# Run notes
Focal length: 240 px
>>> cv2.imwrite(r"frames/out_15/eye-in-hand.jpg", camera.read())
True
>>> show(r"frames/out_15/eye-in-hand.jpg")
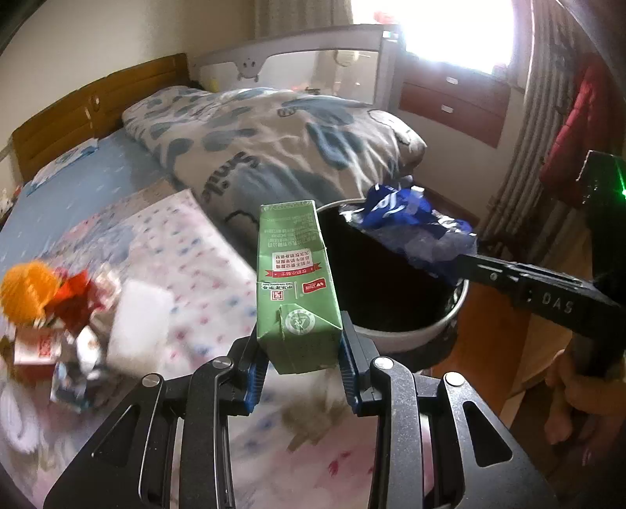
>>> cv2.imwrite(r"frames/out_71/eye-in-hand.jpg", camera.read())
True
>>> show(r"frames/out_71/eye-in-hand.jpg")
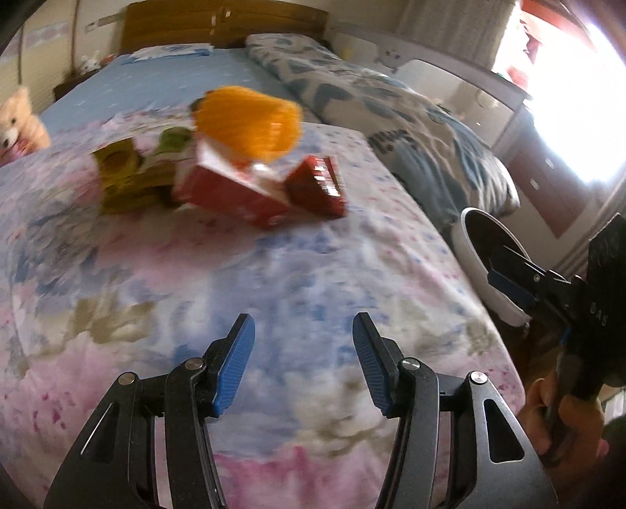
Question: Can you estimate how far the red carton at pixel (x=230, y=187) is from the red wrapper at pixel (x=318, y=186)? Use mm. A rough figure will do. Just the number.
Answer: 75

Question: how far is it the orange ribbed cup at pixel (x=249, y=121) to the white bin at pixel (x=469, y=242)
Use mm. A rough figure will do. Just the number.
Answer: 276

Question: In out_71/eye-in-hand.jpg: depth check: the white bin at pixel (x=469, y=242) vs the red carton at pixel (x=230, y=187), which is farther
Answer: white bin

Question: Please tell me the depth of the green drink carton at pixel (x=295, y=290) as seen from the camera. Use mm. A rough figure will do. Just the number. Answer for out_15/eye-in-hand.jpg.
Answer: 99

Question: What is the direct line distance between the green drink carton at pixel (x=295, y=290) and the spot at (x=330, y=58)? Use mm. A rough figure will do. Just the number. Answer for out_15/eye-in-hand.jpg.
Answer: 1011

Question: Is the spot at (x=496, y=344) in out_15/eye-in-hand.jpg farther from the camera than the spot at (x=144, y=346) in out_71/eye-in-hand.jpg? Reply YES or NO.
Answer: YES

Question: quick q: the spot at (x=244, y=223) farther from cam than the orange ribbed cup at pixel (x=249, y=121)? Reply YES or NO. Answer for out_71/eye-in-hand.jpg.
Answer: YES

